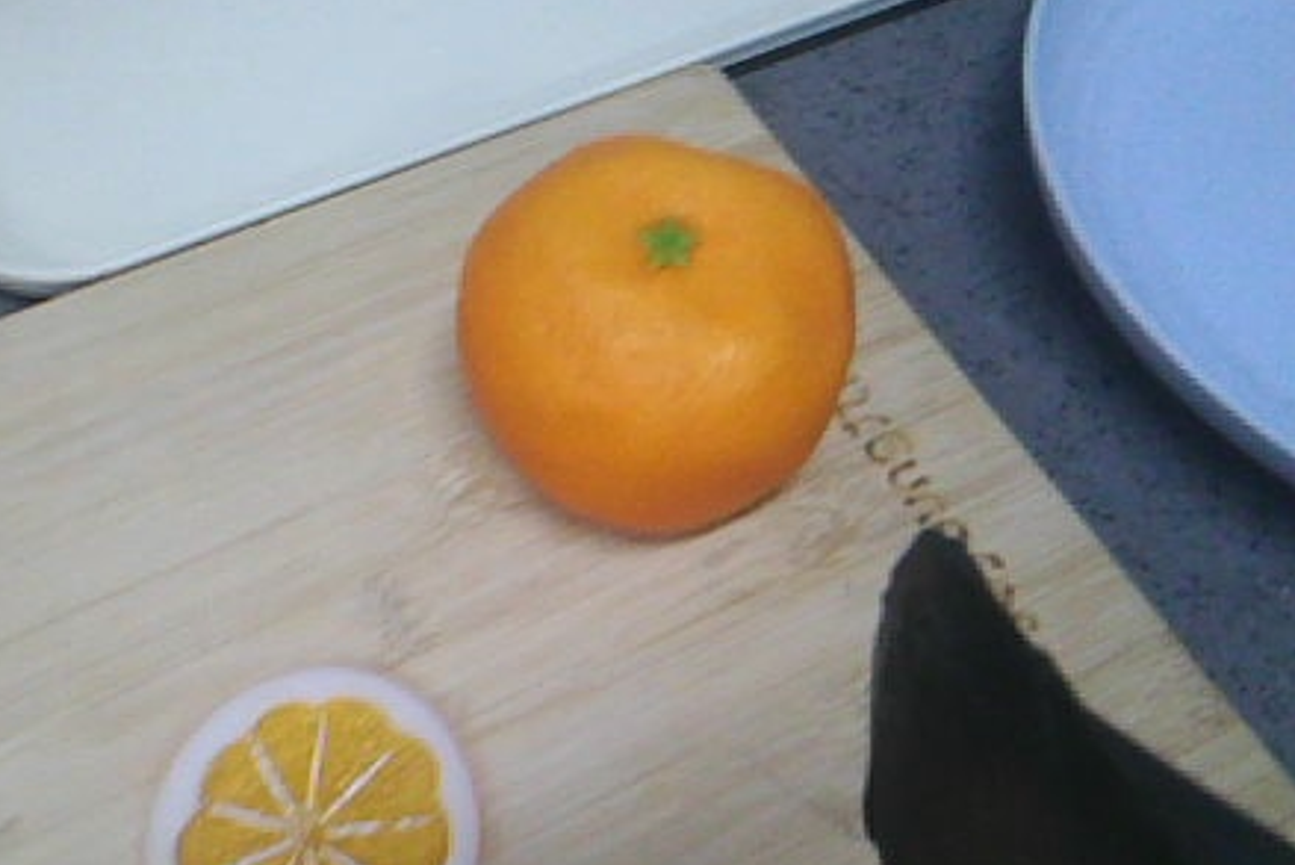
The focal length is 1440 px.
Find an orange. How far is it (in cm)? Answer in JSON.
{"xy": [656, 314], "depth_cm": 25.0}
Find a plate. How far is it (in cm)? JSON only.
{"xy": [1210, 19], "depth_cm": 36.8}
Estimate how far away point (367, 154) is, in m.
0.356
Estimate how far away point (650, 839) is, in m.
0.251
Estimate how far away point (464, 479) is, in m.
0.292
